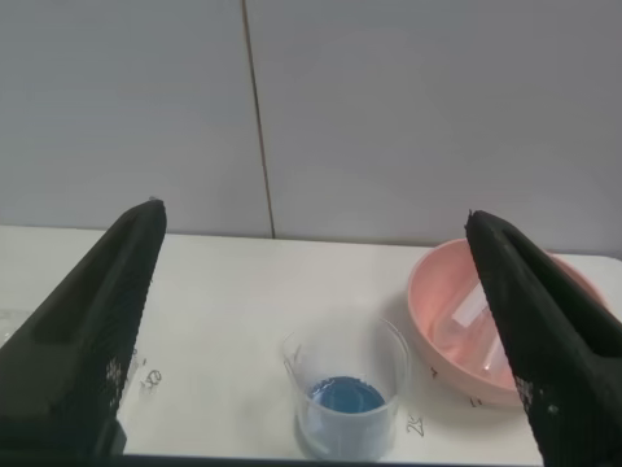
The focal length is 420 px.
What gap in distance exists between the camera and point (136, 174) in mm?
464

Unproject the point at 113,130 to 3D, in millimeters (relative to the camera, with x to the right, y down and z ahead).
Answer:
(-207, -108, 426)

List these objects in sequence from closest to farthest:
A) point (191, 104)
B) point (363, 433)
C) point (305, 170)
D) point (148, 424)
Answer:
point (363, 433)
point (148, 424)
point (191, 104)
point (305, 170)

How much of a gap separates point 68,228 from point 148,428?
0.317m

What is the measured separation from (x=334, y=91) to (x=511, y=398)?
0.914 ft

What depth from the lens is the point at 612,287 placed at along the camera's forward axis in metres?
0.444

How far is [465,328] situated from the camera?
15.29 inches

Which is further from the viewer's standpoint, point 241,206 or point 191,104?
point 241,206

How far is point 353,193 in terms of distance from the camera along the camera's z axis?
454mm

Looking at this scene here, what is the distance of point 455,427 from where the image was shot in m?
0.342

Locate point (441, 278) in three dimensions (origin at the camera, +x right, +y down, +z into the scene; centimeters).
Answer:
(11.9, 4.1, 39.5)

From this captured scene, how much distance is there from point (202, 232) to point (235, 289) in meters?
0.104

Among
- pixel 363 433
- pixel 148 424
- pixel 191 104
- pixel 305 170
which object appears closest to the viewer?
pixel 363 433

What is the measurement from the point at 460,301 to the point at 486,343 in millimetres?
43

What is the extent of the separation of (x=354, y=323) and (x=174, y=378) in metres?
0.178

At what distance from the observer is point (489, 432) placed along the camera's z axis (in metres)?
0.338

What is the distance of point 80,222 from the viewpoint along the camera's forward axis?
0.527m

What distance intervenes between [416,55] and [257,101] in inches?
5.70

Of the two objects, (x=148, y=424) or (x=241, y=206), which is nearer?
(x=148, y=424)

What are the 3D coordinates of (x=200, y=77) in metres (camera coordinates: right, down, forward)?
(-0.101, -0.142, 0.378)

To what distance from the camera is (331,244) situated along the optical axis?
49.6 centimetres

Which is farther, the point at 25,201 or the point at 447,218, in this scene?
the point at 25,201

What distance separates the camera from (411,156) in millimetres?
416
